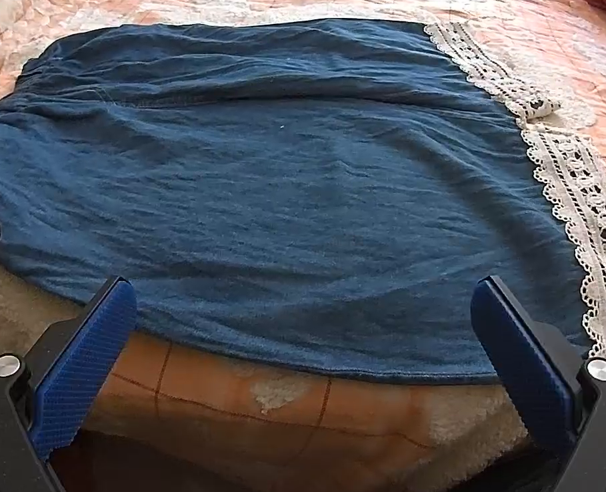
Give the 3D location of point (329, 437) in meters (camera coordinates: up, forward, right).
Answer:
(-0.096, 0.189, 0.013)

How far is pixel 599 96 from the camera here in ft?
1.112

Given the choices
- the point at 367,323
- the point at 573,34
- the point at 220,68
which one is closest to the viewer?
the point at 367,323

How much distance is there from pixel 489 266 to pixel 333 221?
89mm

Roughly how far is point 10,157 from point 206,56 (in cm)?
19.3

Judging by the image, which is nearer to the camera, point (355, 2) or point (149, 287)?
point (149, 287)

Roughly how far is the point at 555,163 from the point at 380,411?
0.660ft

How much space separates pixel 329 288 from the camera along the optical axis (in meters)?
0.200

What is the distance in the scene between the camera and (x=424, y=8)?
18.67 inches

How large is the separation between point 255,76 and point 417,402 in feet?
0.818

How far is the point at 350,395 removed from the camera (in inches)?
7.25

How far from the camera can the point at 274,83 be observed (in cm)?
29.0

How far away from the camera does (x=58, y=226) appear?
213mm

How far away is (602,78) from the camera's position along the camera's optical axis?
0.367 metres

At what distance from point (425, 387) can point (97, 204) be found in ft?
0.685

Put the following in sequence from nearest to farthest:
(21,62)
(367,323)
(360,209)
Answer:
1. (367,323)
2. (360,209)
3. (21,62)

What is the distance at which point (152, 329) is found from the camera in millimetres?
187

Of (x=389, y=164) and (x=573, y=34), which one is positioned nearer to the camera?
(x=389, y=164)

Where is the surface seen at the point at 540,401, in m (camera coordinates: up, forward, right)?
(-0.036, 0.074, 0.051)

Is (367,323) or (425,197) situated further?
(425,197)

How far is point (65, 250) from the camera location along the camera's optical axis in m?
0.203

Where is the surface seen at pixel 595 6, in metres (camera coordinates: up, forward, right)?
(0.432, 0.548, 0.583)

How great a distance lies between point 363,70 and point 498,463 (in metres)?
0.319
